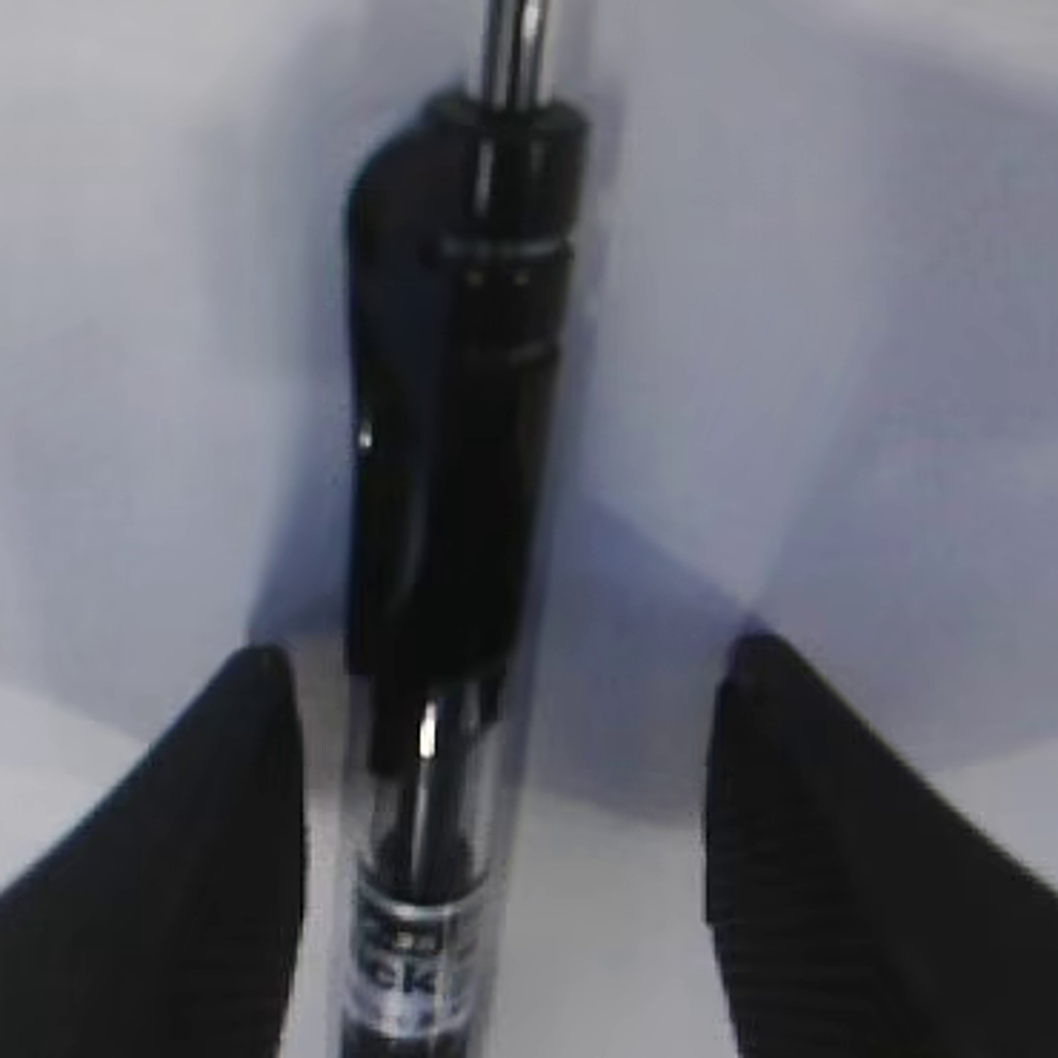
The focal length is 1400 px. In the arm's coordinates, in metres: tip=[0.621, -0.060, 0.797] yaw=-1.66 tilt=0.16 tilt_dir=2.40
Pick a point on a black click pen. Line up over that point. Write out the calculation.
Black click pen: pixel (464, 201)
Where the gripper would land: (498, 687)
Gap right in the image: about -0.002 m
Gap up in the image: about 0.049 m
Image right, in the arm's axes = (cos(yaw), sin(yaw)) = (cos(-1.66), sin(-1.66)) = (-0.089, -0.996)
Image up, in the arm's axes = (-sin(yaw), cos(yaw)) = (0.996, -0.089)
Move = gap right * image right + gap up * image up = -0.002 * (-0.089, -0.996) + 0.049 * (0.996, -0.089) = (0.049, -0.002) m
Goal = tip + move = (0.621, -0.060) + (0.049, -0.002) = (0.670, -0.062) m
Length of the move = sqrt(0.049^2 + (-0.002)^2) = 0.049 m
Lined up already (within 0.02 m)? 0.049 >= 0.02, so no
